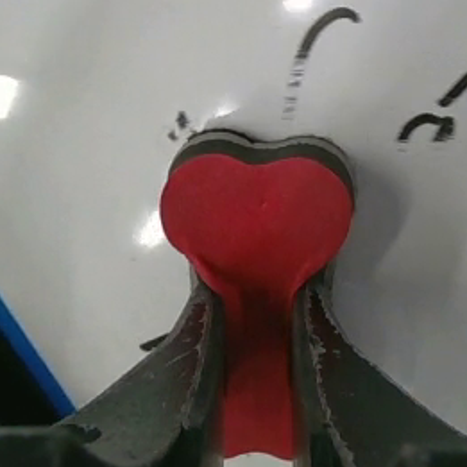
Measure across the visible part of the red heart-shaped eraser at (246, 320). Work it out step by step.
True size: about 6.3 cm
Endpoints: (235, 457), (262, 142)
Size in the image = sqrt((262 - 235)^2 + (457 - 142)^2) = 316 px
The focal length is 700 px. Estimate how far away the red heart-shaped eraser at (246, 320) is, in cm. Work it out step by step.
Depth = focal length * true size / size in the image = 700 * 6.3 / 316 = 14.0 cm
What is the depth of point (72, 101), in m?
0.156
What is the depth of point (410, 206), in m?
0.143
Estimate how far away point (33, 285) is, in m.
0.181
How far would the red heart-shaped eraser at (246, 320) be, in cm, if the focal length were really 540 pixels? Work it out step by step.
Depth = focal length * true size / size in the image = 540 * 6.3 / 316 = 10.8 cm
